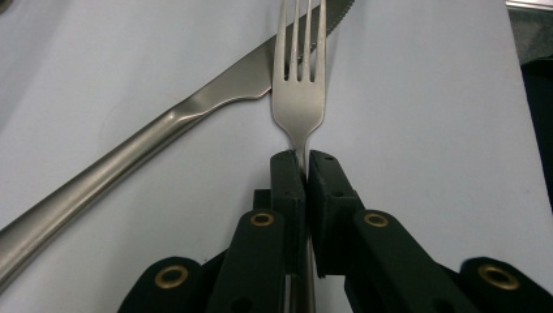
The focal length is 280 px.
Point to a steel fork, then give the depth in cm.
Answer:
(300, 91), 12.3 cm

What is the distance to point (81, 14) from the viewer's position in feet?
0.47

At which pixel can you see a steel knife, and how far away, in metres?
[196, 108], 0.120 metres

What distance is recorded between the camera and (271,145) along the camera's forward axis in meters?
0.12

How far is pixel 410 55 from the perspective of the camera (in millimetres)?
137

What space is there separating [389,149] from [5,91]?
0.17 meters

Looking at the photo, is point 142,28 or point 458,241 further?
point 142,28

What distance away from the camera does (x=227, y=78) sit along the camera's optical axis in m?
0.13

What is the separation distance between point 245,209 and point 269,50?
74 mm

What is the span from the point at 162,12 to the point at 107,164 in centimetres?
8.6

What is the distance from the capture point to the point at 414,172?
115mm

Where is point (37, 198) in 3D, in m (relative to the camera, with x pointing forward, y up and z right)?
(0.110, -0.016, -0.094)

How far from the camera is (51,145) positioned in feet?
0.39

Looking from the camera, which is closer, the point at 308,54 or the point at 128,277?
the point at 128,277

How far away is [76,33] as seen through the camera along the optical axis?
14.0 cm

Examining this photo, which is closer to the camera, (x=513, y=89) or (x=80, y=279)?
(x=80, y=279)

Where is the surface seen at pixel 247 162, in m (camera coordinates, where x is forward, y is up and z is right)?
(0.116, -0.002, -0.012)

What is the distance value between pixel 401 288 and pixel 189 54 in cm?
13.0

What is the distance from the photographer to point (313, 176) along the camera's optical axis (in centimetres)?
8.6
